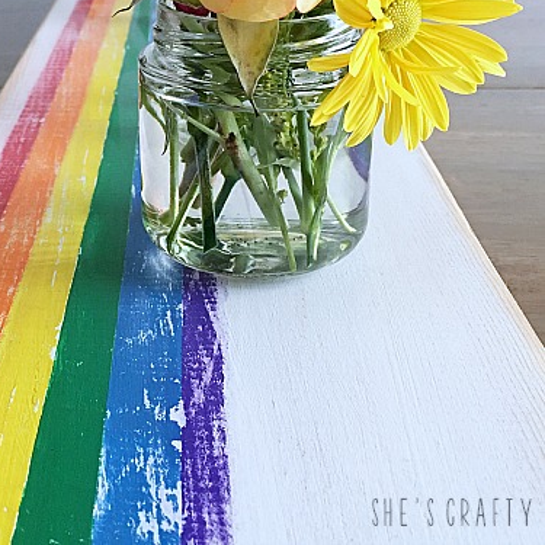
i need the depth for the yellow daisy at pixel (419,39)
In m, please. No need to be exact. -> It's roughly 0.54 meters from the lens.
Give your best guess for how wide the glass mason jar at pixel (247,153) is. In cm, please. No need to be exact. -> Best guess: 8 centimeters.
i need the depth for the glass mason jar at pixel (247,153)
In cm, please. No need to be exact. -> I'd say 58 centimeters.
